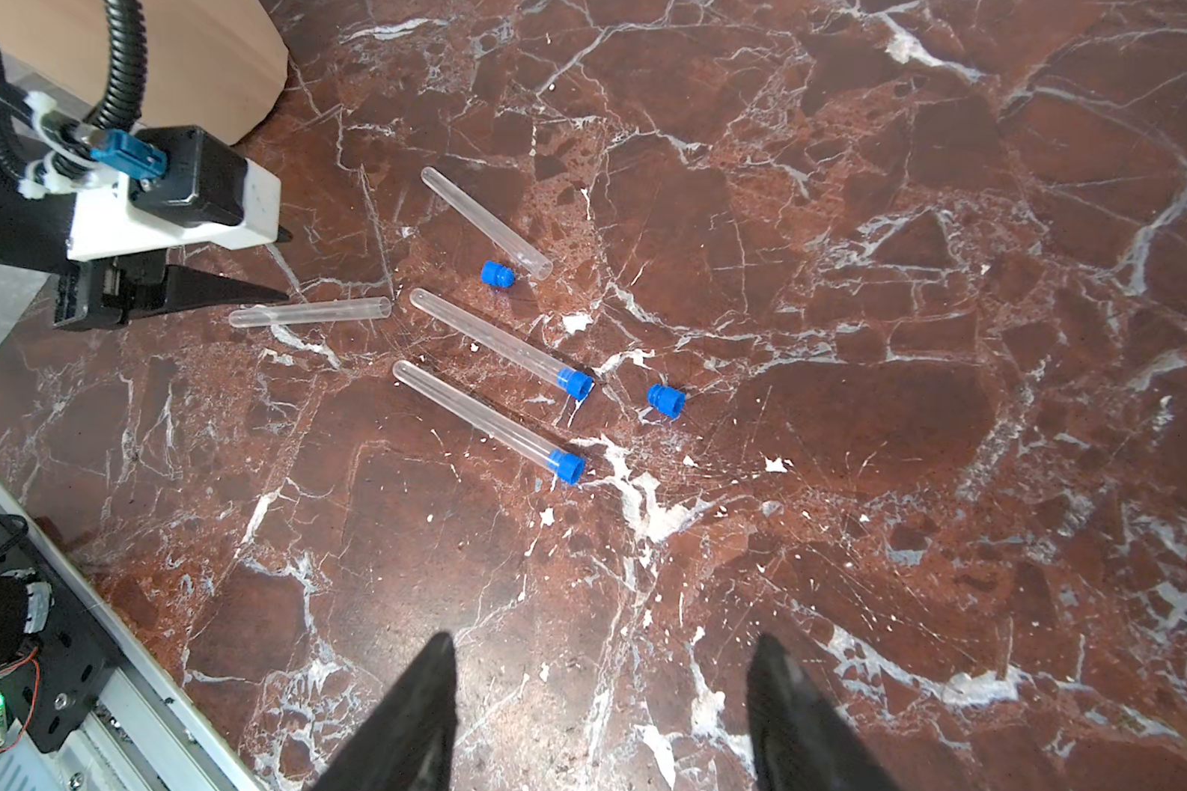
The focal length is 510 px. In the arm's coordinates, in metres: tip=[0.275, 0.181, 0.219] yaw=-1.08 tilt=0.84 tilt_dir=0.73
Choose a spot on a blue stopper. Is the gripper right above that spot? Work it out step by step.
Blue stopper: at (667, 399)
Spot straight below the gripper: (693, 596)
Gap right in the image ≈ -0.010 m
Gap up in the image ≈ 0.105 m
Image right, in the arm's axes = (cos(yaw), sin(yaw)) = (cos(-1.08), sin(-1.08)) = (0.471, -0.882)
Image up, in the arm's axes = (-sin(yaw), cos(yaw)) = (0.882, 0.471)
Move = gap right · image right + gap up · image up = -0.010 · (0.471, -0.882) + 0.105 · (0.882, 0.471) = (0.088, 0.058) m
Target = tip + move = (0.275, 0.181) + (0.088, 0.058) = (0.363, 0.239) m
Distance to move = √(0.088² + 0.058²) = 0.105 m
Lined up (within 0.02 m)? 0.105 ≥ 0.02, so no
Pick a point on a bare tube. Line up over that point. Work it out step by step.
Bare tube: at (362, 309)
Spot straight below the gripper: (693, 596)
Gap right in the image ≈ -0.246 m
Gap up in the image ≈ 0.189 m
Image right, in the arm's axes = (cos(yaw), sin(yaw)) = (cos(-1.08), sin(-1.08)) = (0.471, -0.882)
Image up, in the arm's axes = (-sin(yaw), cos(yaw)) = (0.882, 0.471)
Move = gap right · image right + gap up · image up = -0.246 · (0.471, -0.882) + 0.189 · (0.882, 0.471) = (0.051, 0.306) m
Target = tip + move = (0.275, 0.181) + (0.051, 0.306) = (0.326, 0.487) m
Distance to move = √(0.051² + 0.306²) = 0.310 m
Lined up before moving (within 0.02 m)? 0.310 ≥ 0.02, so no
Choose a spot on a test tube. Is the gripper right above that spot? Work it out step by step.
Test tube: at (527, 256)
Spot straight below the gripper: (693, 596)
Gap right in the image ≈ -0.111 m
Gap up in the image ≈ 0.218 m
Image right, in the arm's axes = (cos(yaw), sin(yaw)) = (cos(-1.08), sin(-1.08)) = (0.471, -0.882)
Image up, in the arm's axes = (-sin(yaw), cos(yaw)) = (0.882, 0.471)
Move = gap right · image right + gap up · image up = -0.111 · (0.471, -0.882) + 0.218 · (0.882, 0.471) = (0.140, 0.201) m
Target = tip + move = (0.275, 0.181) + (0.140, 0.201) = (0.415, 0.382) m
Distance to move = √(0.140² + 0.201²) = 0.245 m
Lined up (within 0.02 m)? 0.245 ≥ 0.02, so no
